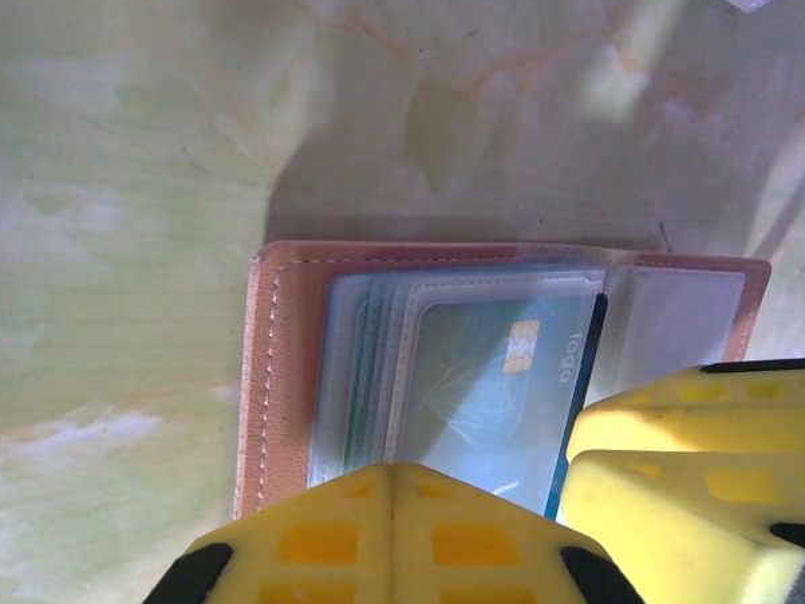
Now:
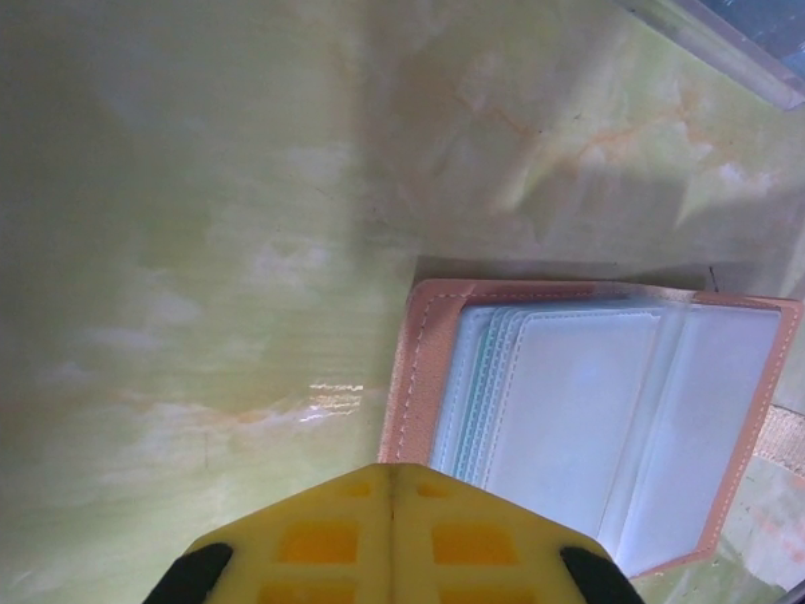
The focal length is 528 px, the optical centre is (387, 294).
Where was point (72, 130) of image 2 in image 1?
out of view
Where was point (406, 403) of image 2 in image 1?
[265, 401]
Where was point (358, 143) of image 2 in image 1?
[143, 57]
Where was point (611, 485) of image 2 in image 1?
[552, 482]
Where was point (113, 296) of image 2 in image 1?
out of view
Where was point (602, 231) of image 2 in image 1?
[519, 179]
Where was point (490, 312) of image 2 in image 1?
[364, 281]
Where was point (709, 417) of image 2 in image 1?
hidden
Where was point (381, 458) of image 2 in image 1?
[241, 473]
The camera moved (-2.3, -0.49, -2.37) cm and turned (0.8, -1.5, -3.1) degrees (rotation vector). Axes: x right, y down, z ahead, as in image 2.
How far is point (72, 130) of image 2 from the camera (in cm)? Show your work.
Same point in image 1: out of view, so can't triangulate
Depth by eye: about 7.0 cm
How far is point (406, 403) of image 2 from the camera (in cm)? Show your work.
Same point in image 1: (265, 401)
Lens distortion: small
Without the rotation = (265, 401) rotated by (-0.8, 1.5, 3.1) degrees = (273, 402)
Shift in x = 273 - 406 = -133 px
Pixels from centre = 273 - 387 = -114 px
Depth = (focal length * move right - pixels from centre * move ahead) / shift = (528 * (-2.3) - (-114) * (-2.37)) / (-133) = (-1214.4 - 270.18) / (-133) = -1484.58 / (-133) = 11.2 cm
